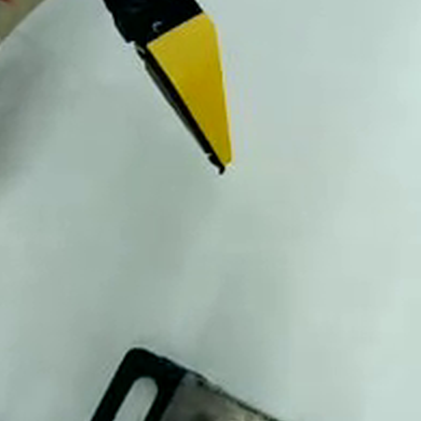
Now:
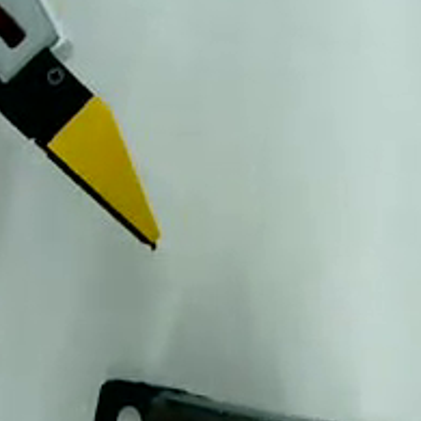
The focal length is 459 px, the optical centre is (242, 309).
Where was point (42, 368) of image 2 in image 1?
[70, 316]
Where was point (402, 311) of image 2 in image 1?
out of view
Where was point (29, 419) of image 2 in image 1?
[42, 362]
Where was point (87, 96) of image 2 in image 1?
moved
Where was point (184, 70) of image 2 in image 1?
[281, 74]
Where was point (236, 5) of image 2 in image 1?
[343, 28]
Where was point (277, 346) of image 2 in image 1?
[301, 358]
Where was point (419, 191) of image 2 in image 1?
out of view
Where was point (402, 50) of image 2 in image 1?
out of view
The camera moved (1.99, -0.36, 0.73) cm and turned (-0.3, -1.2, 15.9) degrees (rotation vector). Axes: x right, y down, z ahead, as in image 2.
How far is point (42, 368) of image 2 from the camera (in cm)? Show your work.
Match in image 1: (70, 316)
Lens distortion: too large to triangulate
Estimated depth ≈ 19.0 cm
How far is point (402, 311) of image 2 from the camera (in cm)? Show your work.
Match in image 1: out of view, so can't triangulate
Estimated depth ≈ 19.1 cm
